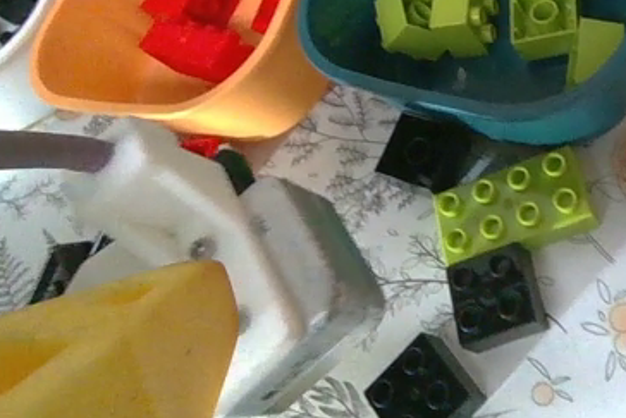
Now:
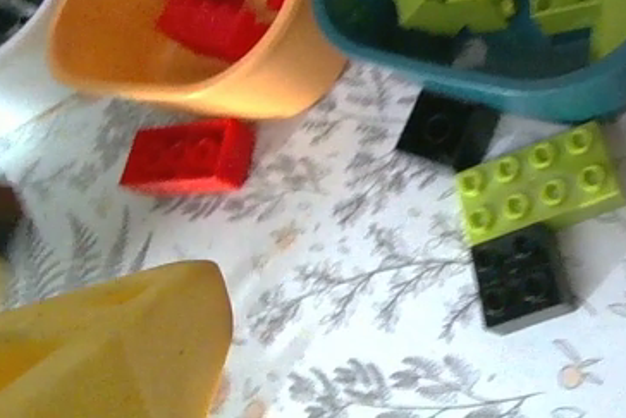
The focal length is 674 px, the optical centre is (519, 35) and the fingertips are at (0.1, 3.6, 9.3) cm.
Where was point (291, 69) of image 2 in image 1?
[275, 90]
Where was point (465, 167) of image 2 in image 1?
[443, 189]
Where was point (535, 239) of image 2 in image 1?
[511, 259]
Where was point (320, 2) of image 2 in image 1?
[305, 25]
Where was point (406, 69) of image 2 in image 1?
[387, 92]
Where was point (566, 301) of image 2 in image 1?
[540, 320]
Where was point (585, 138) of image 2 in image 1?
[560, 162]
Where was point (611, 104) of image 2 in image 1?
[585, 129]
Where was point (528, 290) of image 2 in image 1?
[502, 308]
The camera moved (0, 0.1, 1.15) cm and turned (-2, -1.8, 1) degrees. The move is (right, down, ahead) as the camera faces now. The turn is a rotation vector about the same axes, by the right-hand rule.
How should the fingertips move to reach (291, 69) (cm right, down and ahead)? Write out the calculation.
Match in image 1: (275, 90)
Lens distortion: small
With the camera's turn undone = (275, 90) rotated by (2, 1.8, -1) degrees = (300, 70)
Shift in x = 300 - 291 = 9 px, too small to triangulate
Depth ~ 31.4 cm
Right of the camera = (x - centre x) * depth / focal length = (291 - 519) * 31.4 / 674 = -10.6 cm
Down from the camera = (y - centre y) * depth / focal length = (69 - 35) * 31.4 / 674 = 1.6 cm
Offset = (right, down, depth) - fingertips = (-10.6, 1.6, 31.4) - (0.1, 3.6, 9.3) = (-10.7, -2.0, 22.1) cm
Would the fingertips close on that exact spot? no
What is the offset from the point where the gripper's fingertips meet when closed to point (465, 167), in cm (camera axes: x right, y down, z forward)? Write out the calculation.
Match in image 1: (443, 189)
Lens distortion: small
With the camera's turn undone = (443, 189) rotated by (2, 1.8, -1) degrees = (467, 165)
Shift in x = 467 - 465 = 2 px, too small to triangulate
Depth ~ 28.8 cm
Right of the camera = (x - centre x) * depth / focal length = (465 - 519) * 28.8 / 674 = -2.3 cm
Down from the camera = (y - centre y) * depth / focal length = (167 - 35) * 28.8 / 674 = 5.6 cm
Offset = (right, down, depth) - fingertips = (-2.3, 5.6, 28.8) - (0.1, 3.6, 9.3) = (-2.4, 2.0, 19.5) cm
Would the fingertips close on that exact spot? no
